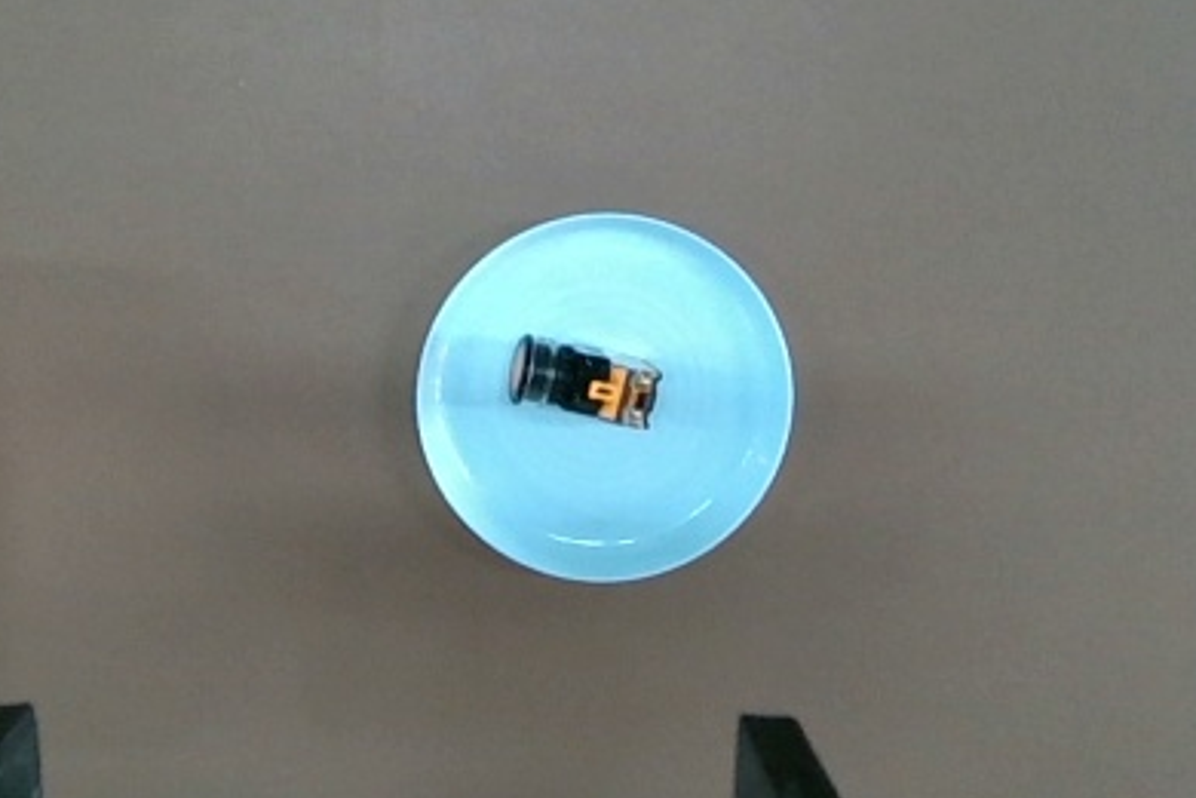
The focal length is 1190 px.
| estimated width of the light blue plate at column 581, row 498 | 7.3 inches |
